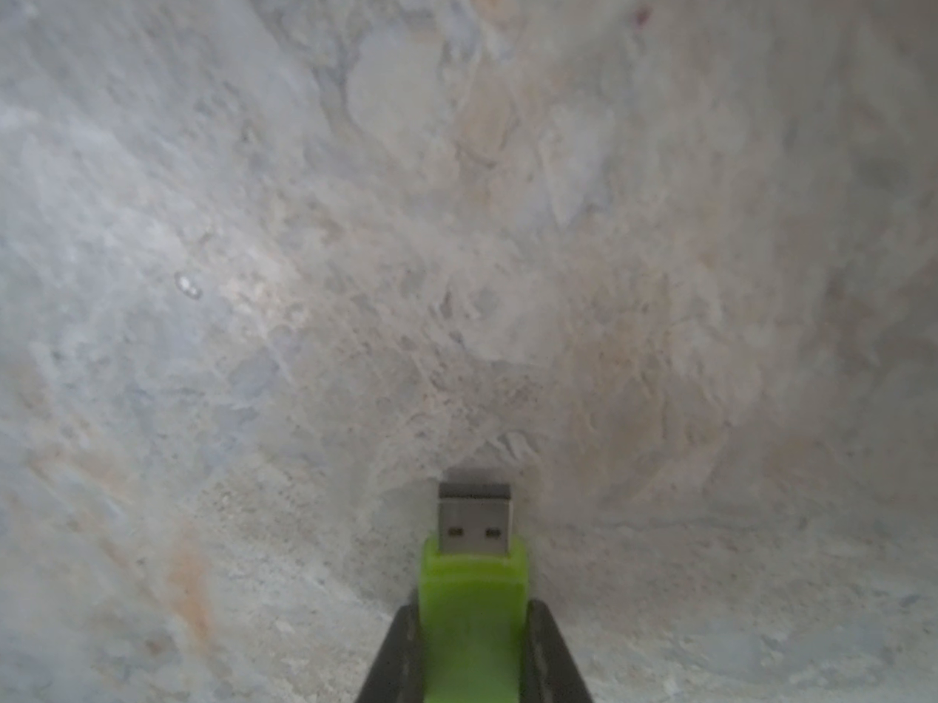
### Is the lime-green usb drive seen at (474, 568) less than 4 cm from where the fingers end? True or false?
True

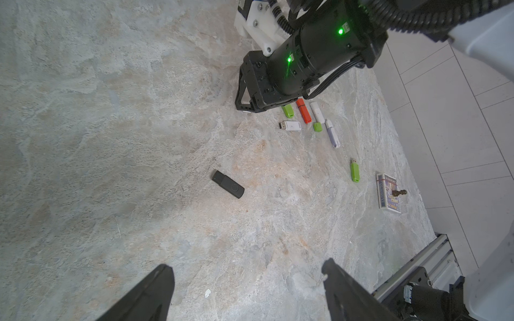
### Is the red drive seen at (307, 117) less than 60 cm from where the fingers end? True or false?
True

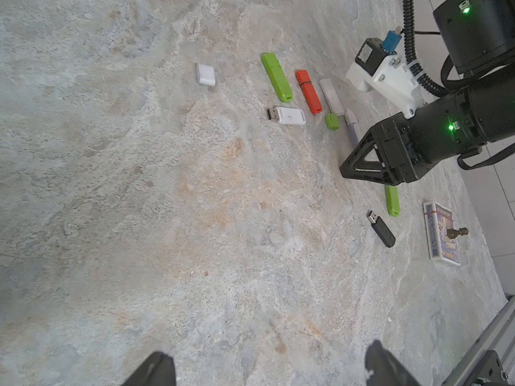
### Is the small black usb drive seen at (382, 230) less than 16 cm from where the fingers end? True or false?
False

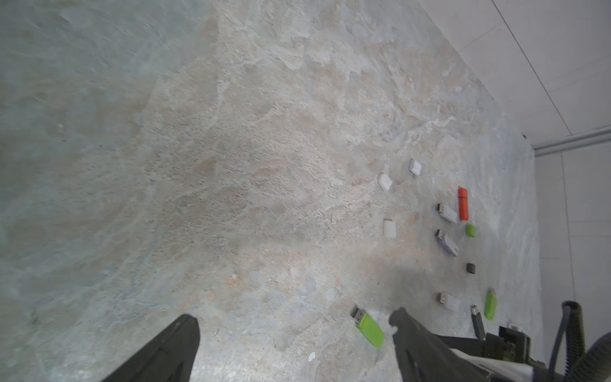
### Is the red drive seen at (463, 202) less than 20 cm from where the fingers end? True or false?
False

